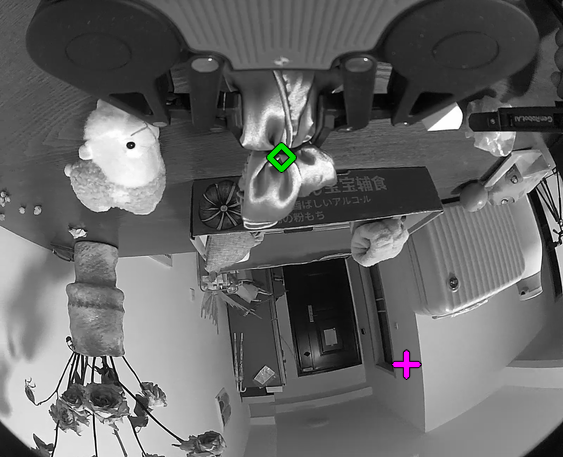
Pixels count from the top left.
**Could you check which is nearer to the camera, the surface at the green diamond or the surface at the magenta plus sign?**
surface at the green diamond

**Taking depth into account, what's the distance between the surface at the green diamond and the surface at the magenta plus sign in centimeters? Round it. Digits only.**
337

